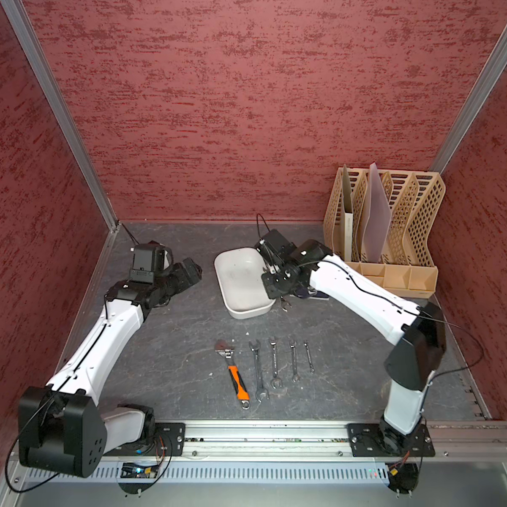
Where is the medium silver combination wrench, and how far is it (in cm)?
(276, 382), 84.2 cm
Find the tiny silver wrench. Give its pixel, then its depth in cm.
(311, 366), 87.5 cm
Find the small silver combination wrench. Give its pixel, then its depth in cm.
(293, 355), 89.4 cm
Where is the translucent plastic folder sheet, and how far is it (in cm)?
(377, 227), 102.1 cm
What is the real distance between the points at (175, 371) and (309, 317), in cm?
43.9
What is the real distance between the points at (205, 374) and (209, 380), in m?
0.021
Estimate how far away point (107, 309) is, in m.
0.540
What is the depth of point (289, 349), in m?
0.906
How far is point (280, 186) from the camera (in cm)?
113.4
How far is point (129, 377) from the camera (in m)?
0.854
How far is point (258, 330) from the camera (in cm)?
94.3
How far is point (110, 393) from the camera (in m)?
0.830
